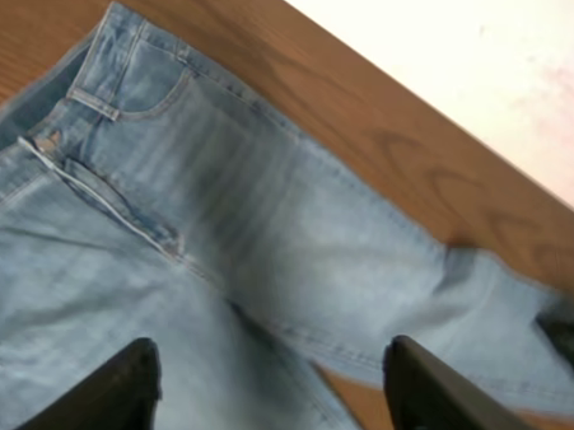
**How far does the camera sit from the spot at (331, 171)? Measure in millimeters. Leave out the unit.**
518

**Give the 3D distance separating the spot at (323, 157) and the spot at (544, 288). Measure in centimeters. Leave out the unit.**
37.8

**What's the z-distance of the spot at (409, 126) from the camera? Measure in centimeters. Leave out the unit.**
58.3

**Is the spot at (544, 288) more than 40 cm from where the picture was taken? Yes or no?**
yes

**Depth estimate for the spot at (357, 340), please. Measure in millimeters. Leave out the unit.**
474

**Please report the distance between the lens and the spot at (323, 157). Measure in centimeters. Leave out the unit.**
51.8

